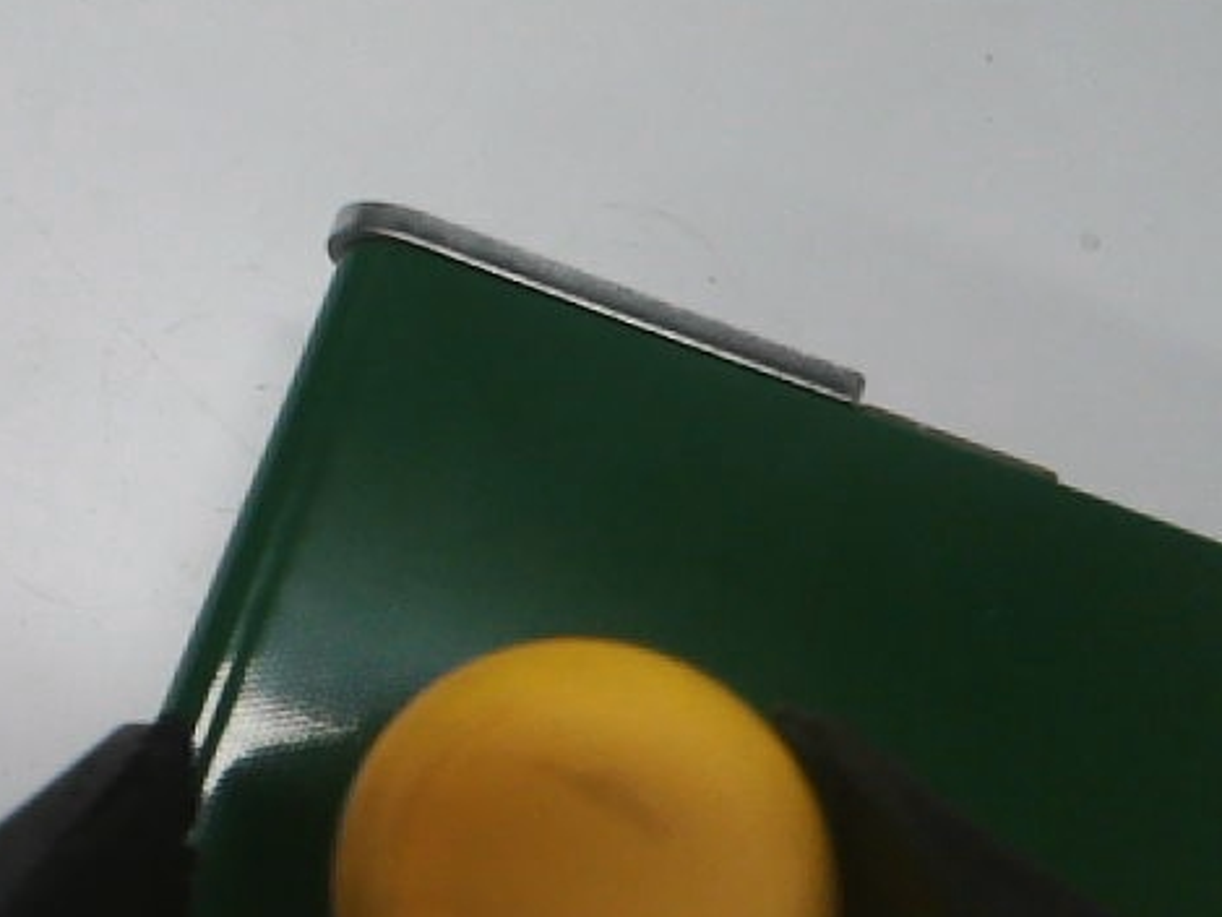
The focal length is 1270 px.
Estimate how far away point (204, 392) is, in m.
0.248
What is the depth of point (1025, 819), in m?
0.179
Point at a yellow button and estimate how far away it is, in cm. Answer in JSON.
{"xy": [584, 874], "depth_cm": 10.6}
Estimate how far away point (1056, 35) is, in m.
0.293
